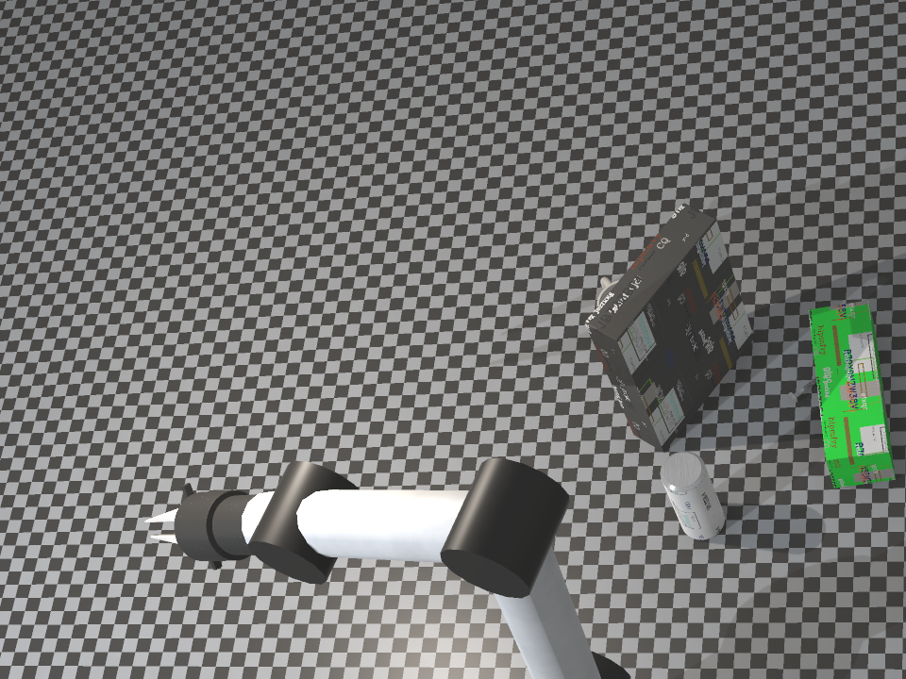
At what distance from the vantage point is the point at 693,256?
7.979 feet

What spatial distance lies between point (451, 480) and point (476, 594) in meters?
0.167

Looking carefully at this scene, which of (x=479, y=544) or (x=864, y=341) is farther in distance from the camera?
(x=864, y=341)

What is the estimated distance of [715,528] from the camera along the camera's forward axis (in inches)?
98.58

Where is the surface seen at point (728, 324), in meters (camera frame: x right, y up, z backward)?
(0.337, 0.018, -2.576)

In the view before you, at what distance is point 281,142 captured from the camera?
3053 millimetres

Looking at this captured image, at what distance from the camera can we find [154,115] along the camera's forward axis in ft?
10.352

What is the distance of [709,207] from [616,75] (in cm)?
27.8

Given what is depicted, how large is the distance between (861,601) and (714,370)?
35.2 centimetres

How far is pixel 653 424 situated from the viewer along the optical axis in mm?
2544

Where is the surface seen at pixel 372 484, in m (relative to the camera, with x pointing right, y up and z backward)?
(-0.104, -0.186, -2.697)

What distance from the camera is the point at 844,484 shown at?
249.8cm

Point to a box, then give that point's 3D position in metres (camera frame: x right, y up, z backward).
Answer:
[671, 327], at (0.257, 0.014, -2.469)

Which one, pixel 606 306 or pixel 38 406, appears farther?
pixel 38 406

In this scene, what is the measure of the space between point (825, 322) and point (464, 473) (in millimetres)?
491

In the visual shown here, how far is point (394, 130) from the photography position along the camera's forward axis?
3.004 meters

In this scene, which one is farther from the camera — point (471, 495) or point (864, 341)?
point (864, 341)

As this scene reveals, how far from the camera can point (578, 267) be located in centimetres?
278.5
